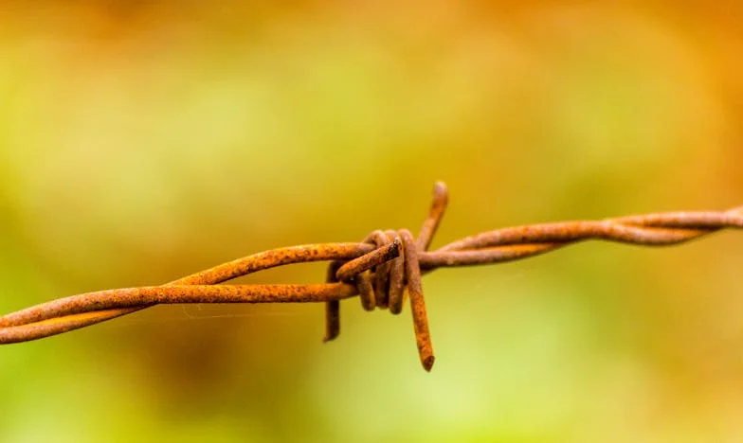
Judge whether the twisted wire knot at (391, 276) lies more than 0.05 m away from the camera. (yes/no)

Yes.

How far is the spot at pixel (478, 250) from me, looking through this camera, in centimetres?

13.1 cm.

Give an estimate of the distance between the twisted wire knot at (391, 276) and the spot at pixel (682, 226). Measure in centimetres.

5.4 cm.

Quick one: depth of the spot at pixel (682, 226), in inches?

5.6 in.

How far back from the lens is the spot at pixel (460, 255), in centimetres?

12.9 cm.

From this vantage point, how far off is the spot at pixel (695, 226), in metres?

0.143 m.

